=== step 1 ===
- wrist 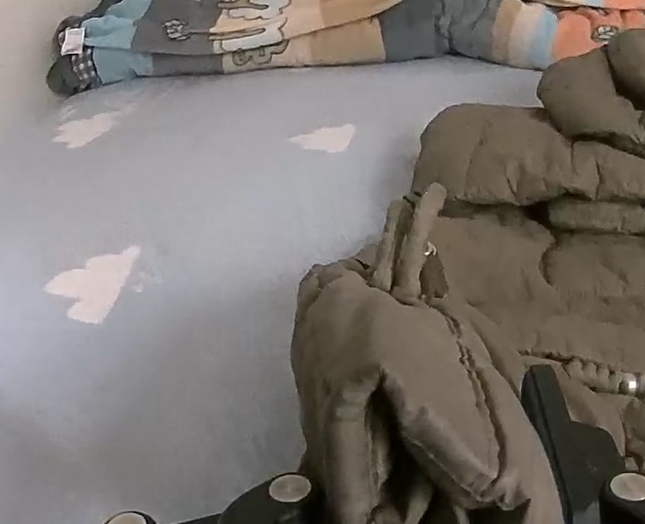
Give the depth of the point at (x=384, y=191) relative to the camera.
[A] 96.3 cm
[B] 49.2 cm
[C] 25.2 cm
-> [B]
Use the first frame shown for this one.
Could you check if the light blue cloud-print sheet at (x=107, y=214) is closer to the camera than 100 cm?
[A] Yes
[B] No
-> [A]
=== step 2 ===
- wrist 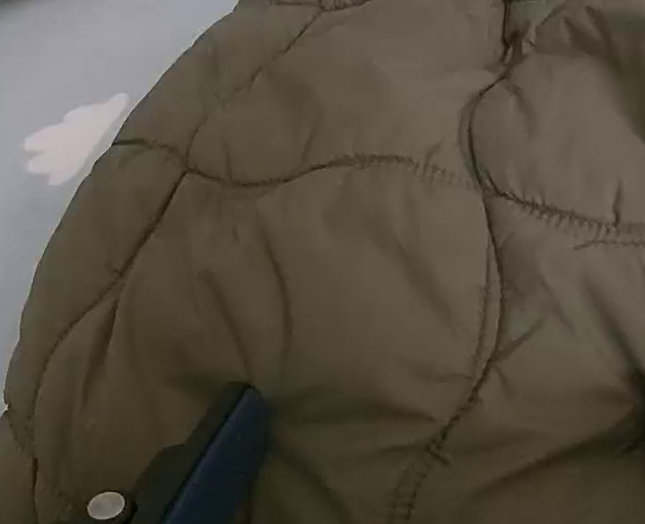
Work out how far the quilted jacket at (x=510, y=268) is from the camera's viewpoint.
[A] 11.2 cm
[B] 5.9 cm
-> [A]
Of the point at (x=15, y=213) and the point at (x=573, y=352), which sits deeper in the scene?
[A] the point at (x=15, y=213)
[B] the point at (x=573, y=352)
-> [A]
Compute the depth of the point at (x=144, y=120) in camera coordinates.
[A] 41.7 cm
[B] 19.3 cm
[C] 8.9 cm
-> [B]
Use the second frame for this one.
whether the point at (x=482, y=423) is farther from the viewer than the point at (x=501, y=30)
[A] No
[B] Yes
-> [A]
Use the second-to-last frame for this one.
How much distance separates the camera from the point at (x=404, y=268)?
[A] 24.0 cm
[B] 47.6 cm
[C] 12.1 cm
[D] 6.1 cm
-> [C]
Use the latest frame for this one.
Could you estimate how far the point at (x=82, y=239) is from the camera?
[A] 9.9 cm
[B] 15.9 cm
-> [B]
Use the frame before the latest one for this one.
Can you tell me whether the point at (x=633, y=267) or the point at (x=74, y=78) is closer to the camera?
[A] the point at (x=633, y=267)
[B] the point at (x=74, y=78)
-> [A]
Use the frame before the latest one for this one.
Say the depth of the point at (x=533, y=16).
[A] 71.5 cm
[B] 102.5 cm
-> [A]
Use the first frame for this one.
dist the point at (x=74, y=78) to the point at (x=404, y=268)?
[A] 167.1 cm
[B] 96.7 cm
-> [B]
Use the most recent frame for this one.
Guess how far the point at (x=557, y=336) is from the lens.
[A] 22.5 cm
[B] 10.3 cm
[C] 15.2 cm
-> [B]
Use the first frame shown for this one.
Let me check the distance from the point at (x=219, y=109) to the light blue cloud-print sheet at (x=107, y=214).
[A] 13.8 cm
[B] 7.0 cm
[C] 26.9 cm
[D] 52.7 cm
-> [C]
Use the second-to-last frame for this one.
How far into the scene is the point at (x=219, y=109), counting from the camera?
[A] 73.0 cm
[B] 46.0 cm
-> [A]
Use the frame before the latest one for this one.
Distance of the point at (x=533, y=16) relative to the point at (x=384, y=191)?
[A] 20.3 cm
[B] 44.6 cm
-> [B]
